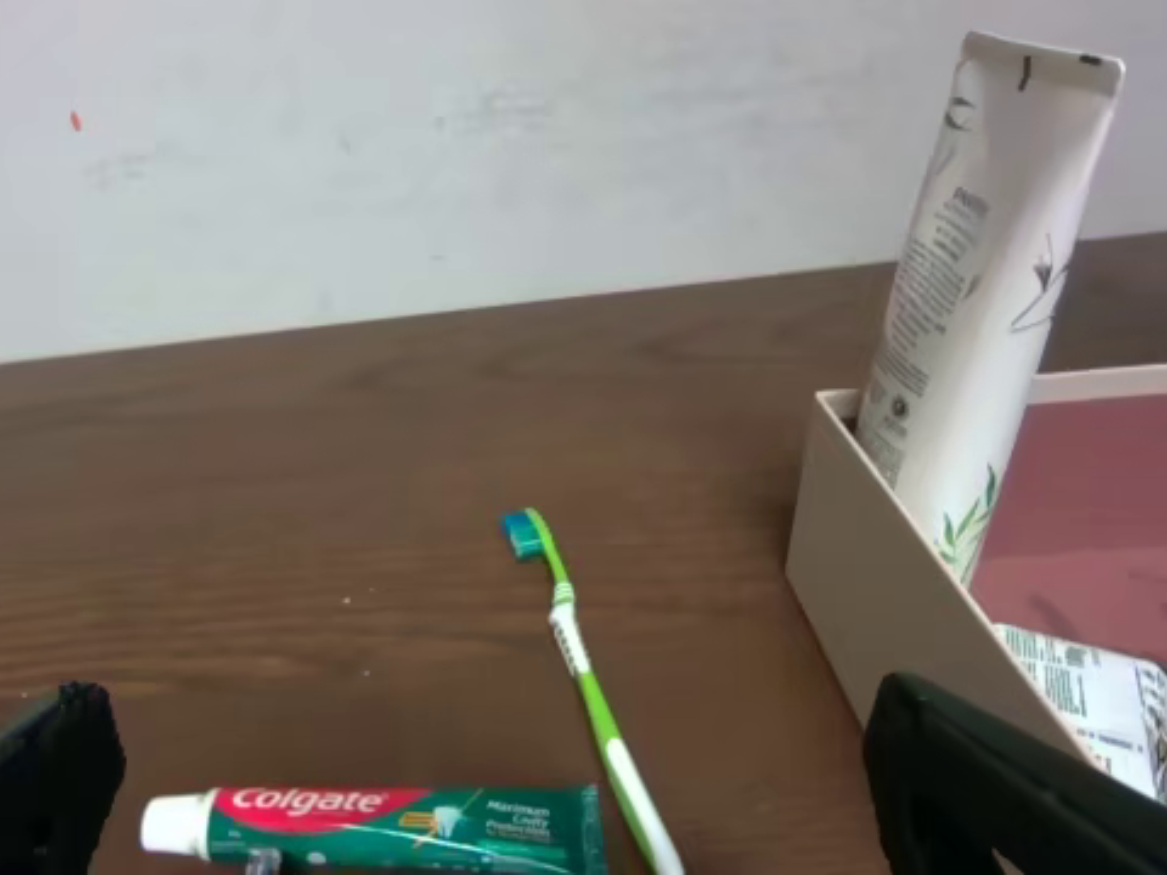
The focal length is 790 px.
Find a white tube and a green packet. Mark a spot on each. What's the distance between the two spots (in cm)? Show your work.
White tube: at (1032, 105), depth ≈ 20.6 cm
Green packet: at (387, 827), depth ≈ 24.5 cm
Gap in the image plane ≈ 27.2 cm
Depth gap = 24.5 − 20.6 = 3.9 cm
Straight-line distance = √(gap in the image plane² + depth gap²) = √(27.2² + 3.9²) = 27.5 cm
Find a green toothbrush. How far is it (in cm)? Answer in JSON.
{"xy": [528, 533], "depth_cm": 37.5}
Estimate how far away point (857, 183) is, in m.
0.60
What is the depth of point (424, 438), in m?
0.47
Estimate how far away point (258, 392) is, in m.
0.54
